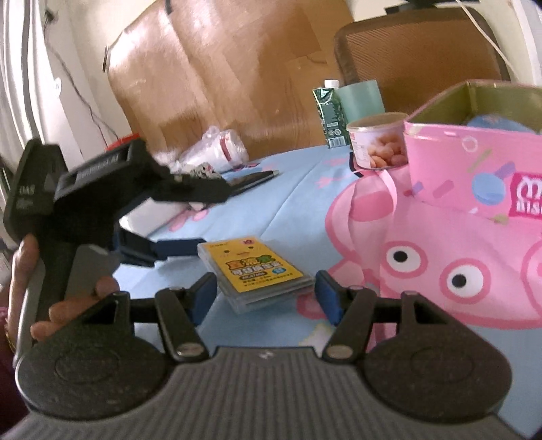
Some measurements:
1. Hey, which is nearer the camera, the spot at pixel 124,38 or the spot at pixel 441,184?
Going with the spot at pixel 441,184.
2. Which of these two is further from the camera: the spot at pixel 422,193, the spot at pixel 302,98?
That's the spot at pixel 302,98.
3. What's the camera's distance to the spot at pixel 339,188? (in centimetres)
It's 26.9 centimeters away.
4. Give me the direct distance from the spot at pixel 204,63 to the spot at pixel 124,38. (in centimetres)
About 34.9 centimeters.
